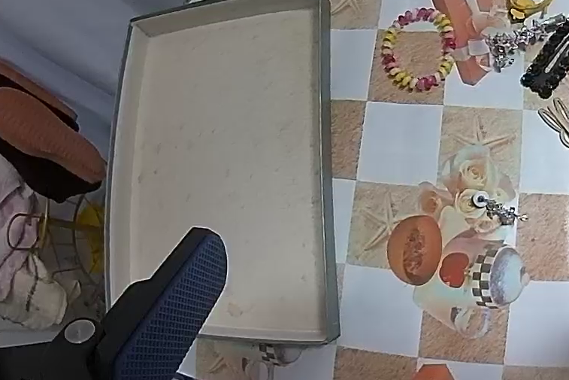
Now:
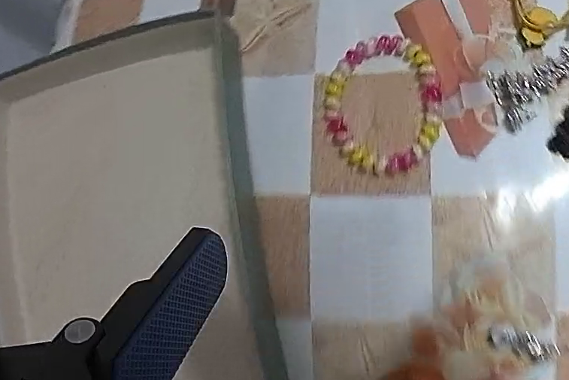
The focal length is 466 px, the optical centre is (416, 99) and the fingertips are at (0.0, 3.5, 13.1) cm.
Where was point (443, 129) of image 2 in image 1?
[454, 66]
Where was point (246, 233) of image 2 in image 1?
[323, 121]
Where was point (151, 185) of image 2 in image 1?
[259, 92]
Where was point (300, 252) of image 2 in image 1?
[356, 136]
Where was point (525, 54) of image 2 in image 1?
[512, 25]
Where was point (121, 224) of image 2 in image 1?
[232, 118]
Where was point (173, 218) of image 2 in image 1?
[272, 113]
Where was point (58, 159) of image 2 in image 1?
[186, 75]
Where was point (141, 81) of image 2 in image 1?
[259, 27]
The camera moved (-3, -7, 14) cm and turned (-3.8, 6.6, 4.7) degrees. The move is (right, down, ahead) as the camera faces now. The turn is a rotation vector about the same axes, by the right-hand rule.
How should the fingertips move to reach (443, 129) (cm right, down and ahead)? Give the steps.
In image 1: (454, 66)
Lens distortion: small
With the camera's turn undone = (454, 66) rotated by (3.8, -6.6, -4.7) degrees = (396, 34)
Disparity in y = 34 - 129 = -95 px
Pixels from centre = 34 - 99 = -65 px
Depth = (focal length · move down - pixels from centre · move ahead) / disparity = (466 · (-7) - (-65) · 14) / (-95) = (-3262 - (-910)) / (-95) = -2352 / (-95) = 24.8 cm
Right of the camera = (x - centre x) · depth / focal length = (443 - 416) · 24.8 / 466 = 1.4 cm
Down from the camera = (y - centre y) · depth / focal length = (129 - 99) · 24.8 / 466 = 1.6 cm
Offset = (right, down, depth) - fingertips = (1.4, 1.6, 24.8) - (0.0, 3.5, 13.1) = (1.4, -1.9, 11.7) cm
Would closing now pinch that exact spot? no
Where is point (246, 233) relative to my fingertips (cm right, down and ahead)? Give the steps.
In image 1: (323, 121)
Lens distortion: too large to triangulate
Depth ≈ 21.6 cm
Right of the camera ≈ -8.6 cm
Down from the camera ≈ 6.7 cm
Offset = (right, down, depth) - fingertips = (-8.6, 6.7, 21.6) - (0.0, 3.5, 13.1) = (-8.6, 3.2, 8.5) cm
Would closing now pinch that exact spot? no
